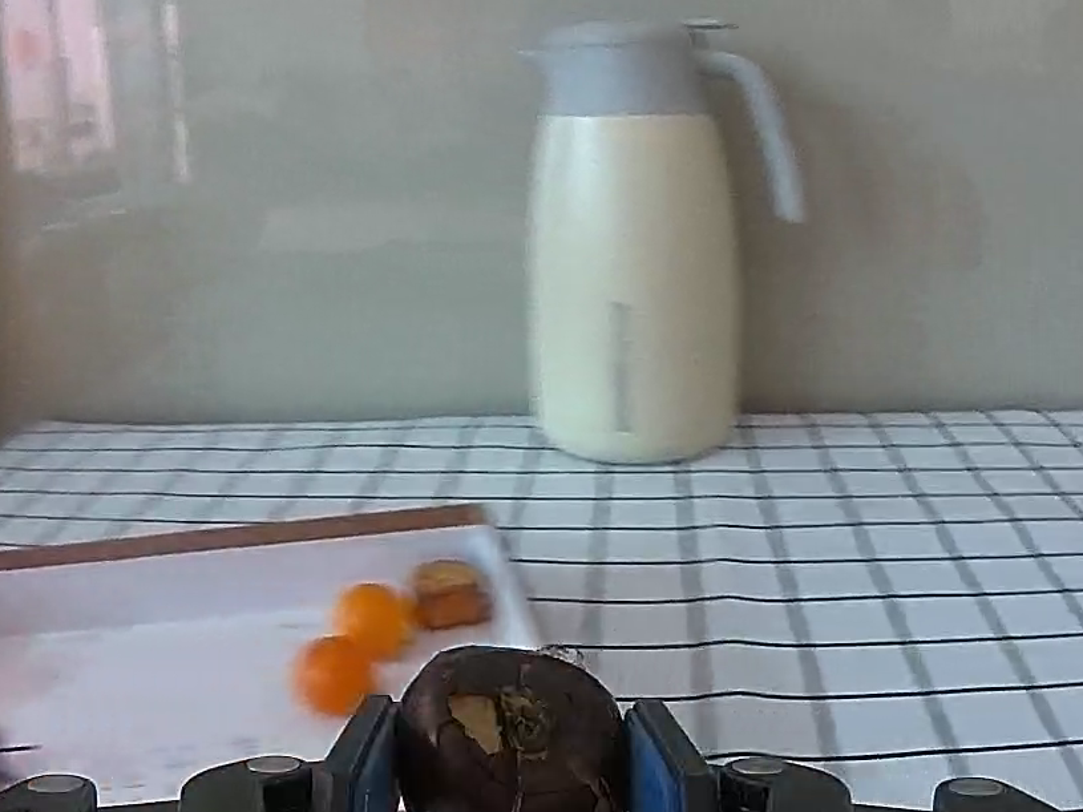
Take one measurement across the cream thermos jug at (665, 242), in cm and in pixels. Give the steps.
Physical size ≈ 26.6 cm
Edge pixels: (665, 25), (665, 461)
Apparent size = 461 - 25 = 436 px
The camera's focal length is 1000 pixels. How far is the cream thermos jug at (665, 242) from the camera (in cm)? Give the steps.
Distance from the camera = focal length · physical size / apparent size = 1000 · 26.6 / 436 = 61.0 cm
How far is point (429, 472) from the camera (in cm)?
62.8
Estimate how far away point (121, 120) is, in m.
0.686
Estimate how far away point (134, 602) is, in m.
0.446
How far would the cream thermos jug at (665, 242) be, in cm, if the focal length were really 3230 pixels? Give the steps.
Distance from the camera = focal length · physical size / apparent size = 3230 · 26.6 / 436 = 197.1 cm
